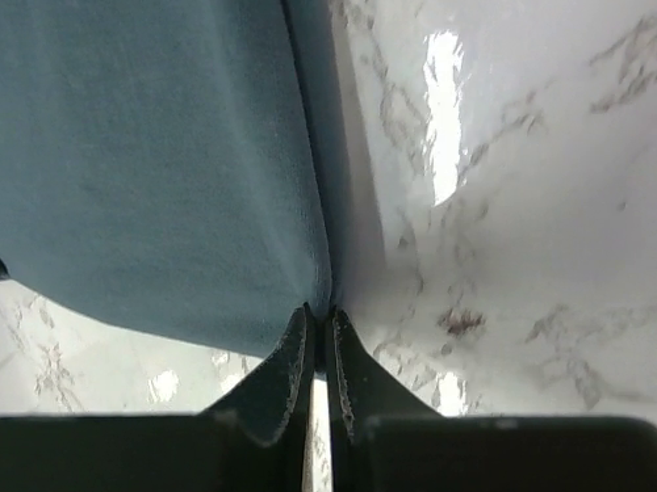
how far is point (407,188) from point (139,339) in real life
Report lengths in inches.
6.4 in
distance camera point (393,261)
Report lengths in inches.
5.6 in
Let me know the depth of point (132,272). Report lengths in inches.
7.9 in
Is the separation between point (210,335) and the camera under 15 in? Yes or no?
Yes
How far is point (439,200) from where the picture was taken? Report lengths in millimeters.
126 mm
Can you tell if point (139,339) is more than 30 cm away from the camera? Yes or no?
No
